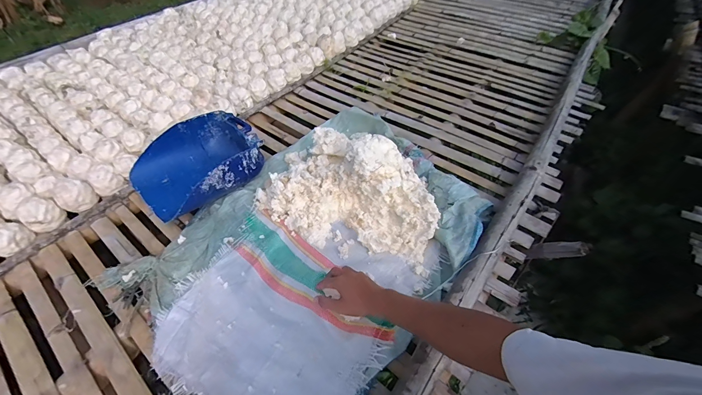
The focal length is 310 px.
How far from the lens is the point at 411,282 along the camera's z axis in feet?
2.278

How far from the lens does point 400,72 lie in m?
1.307

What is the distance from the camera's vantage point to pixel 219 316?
0.666 metres

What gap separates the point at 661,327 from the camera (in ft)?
3.064

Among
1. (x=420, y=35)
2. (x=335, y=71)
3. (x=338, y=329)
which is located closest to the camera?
(x=338, y=329)

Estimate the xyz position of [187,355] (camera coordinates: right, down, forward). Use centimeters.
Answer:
(-31.0, 30.0, 57.8)

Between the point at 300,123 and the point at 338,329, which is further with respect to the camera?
the point at 300,123

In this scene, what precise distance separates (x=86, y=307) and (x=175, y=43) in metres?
1.156

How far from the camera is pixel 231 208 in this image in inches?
33.83

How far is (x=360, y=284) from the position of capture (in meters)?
0.593

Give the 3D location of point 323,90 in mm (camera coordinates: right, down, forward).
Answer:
(-113, -438, 1250)

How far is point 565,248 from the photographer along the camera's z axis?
26.49 inches

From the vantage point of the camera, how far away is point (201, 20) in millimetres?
1514

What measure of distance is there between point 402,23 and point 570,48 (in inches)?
30.72

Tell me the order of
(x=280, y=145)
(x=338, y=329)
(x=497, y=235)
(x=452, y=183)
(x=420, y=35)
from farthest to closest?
(x=420, y=35)
(x=280, y=145)
(x=452, y=183)
(x=497, y=235)
(x=338, y=329)

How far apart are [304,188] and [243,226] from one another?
7.64 inches

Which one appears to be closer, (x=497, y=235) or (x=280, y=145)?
(x=497, y=235)

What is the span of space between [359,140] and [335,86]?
58.2cm

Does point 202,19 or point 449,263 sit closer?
point 449,263

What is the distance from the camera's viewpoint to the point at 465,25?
158.2cm

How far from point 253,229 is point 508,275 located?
64.3 centimetres

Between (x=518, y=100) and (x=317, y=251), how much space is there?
921 mm

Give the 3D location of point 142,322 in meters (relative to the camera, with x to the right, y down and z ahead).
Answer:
(-0.461, 0.276, 0.676)
